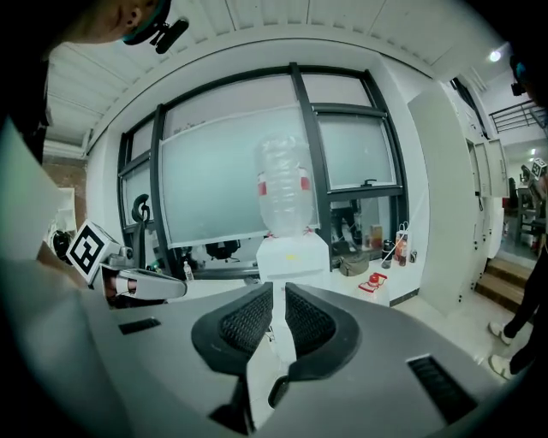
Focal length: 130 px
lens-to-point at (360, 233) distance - 1.317 m
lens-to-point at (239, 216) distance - 1.164 m
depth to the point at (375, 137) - 1.014 m
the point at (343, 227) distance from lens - 1.285 m
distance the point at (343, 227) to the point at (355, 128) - 1.030 m
